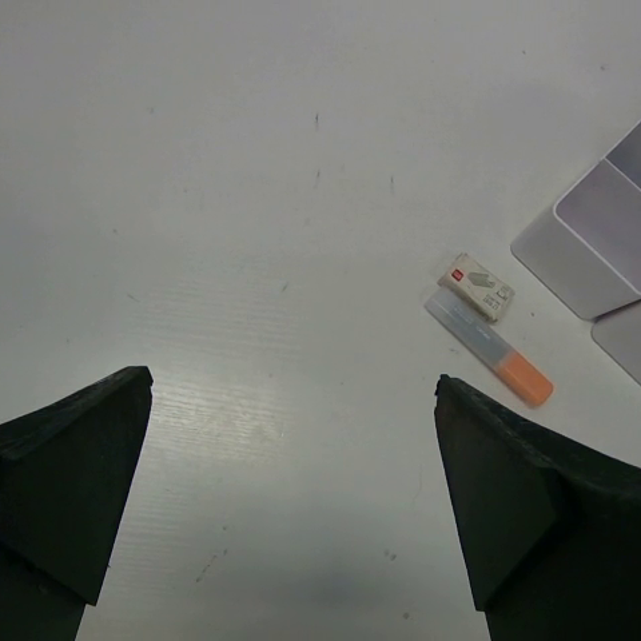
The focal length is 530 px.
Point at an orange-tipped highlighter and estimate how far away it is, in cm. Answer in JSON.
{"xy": [446, 306], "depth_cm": 41.2}
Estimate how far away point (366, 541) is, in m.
0.370
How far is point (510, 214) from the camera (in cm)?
45.4
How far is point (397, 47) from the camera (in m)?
0.489
